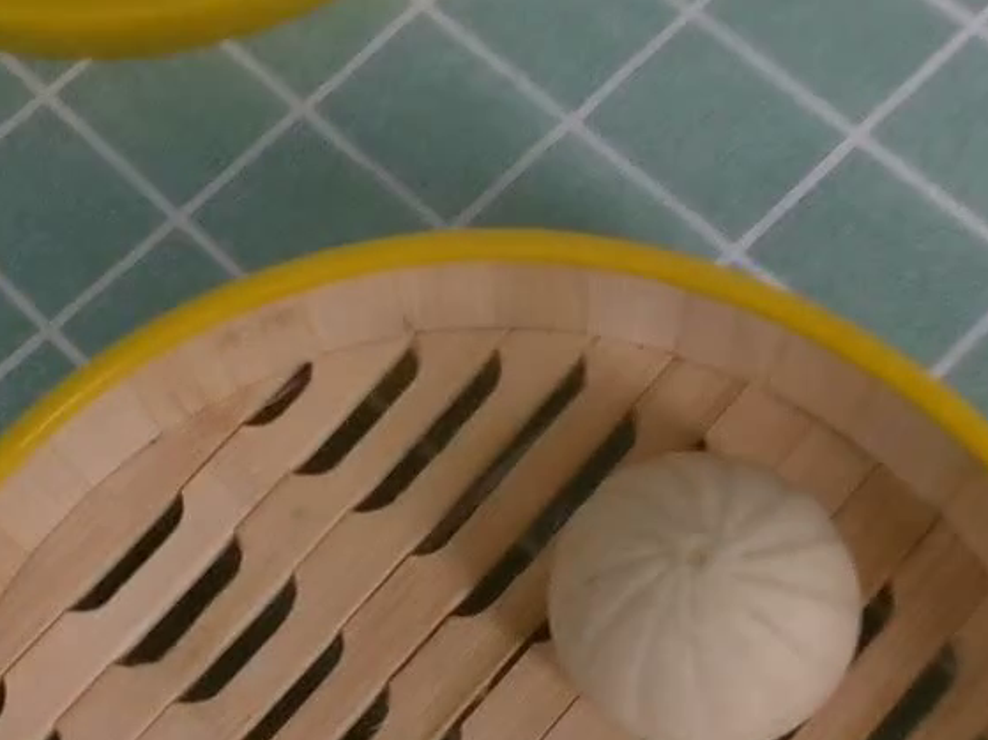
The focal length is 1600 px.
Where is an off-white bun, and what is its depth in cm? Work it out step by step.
Position in the image: (707, 581)
Edges: (552, 577), (857, 630)
Size in the image = sqrt((857 - 552)**2 + (630 - 577)**2) = 310 px
True size ~ 5.1 cm
Depth = focal length * true size / size in the image = 1600 * 5.1 / 310 = 26.3 cm
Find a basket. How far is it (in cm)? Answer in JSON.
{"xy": [220, 581], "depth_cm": 31.3}
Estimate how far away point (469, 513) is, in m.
0.31
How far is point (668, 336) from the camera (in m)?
0.31
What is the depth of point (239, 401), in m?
0.32
